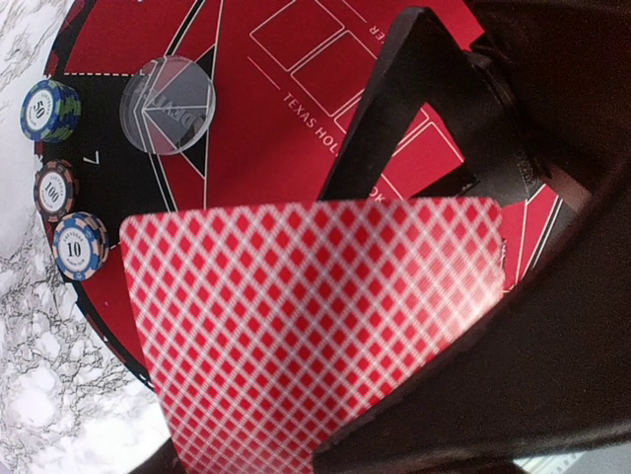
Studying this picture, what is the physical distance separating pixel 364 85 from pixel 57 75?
21.5 cm

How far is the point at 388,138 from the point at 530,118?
4.2cm

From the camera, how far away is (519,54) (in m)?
0.050

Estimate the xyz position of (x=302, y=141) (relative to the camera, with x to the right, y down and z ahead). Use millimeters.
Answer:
(-11, -57, 181)

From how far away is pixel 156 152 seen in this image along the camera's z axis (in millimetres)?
172

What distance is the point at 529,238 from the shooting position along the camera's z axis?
7.74 inches

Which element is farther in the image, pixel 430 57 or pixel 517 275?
pixel 517 275

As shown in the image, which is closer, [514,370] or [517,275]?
[514,370]

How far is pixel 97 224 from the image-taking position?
0.177 meters

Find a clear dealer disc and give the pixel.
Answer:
(168, 104)

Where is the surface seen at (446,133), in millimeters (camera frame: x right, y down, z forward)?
(75, -66, 183)

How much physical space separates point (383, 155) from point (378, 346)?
5.1 cm

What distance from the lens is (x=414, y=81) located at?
7.2 centimetres

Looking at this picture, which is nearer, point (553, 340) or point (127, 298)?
point (553, 340)

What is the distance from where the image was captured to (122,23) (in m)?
0.161

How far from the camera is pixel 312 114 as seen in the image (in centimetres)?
17.9

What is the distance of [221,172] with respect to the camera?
18.3cm

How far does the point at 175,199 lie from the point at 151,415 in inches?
6.63
